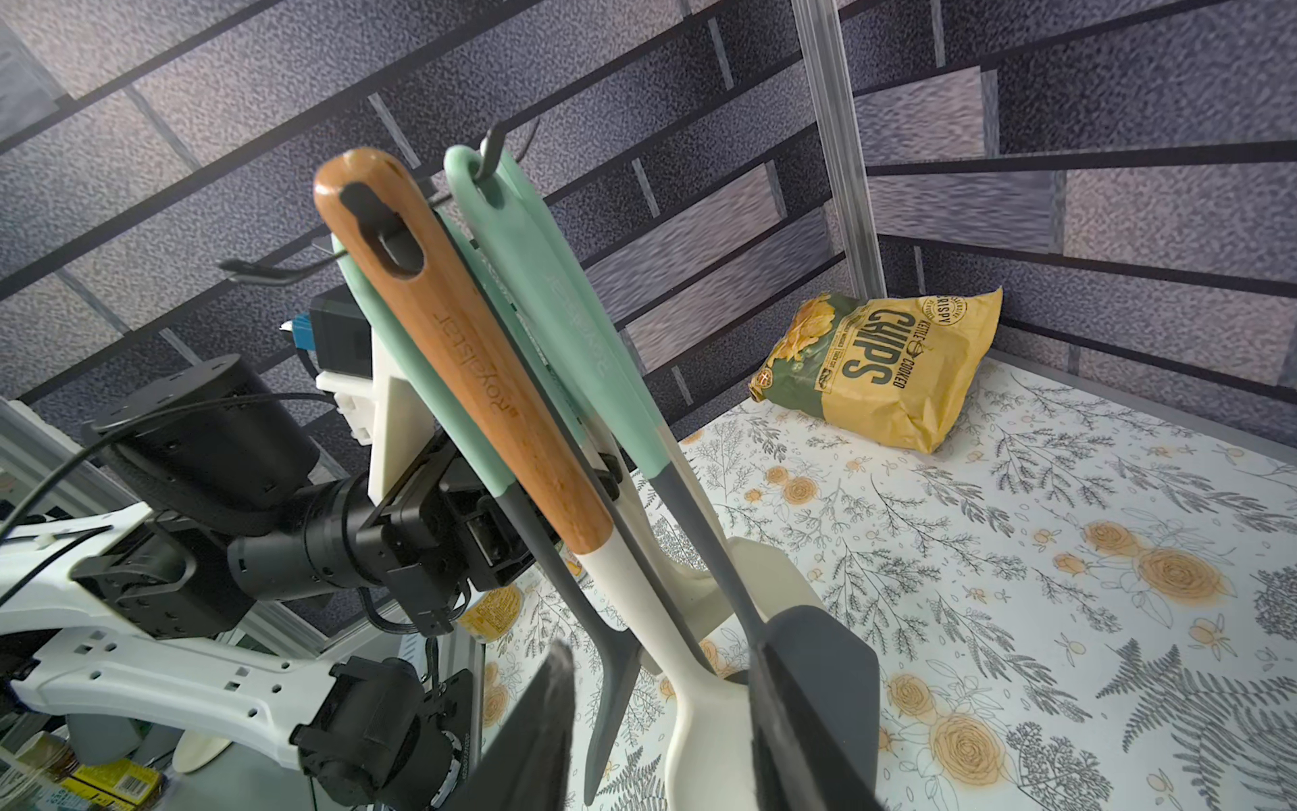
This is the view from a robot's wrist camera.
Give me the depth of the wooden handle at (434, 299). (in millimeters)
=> Approx. 113 mm.
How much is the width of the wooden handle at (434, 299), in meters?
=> Approx. 0.020 m.
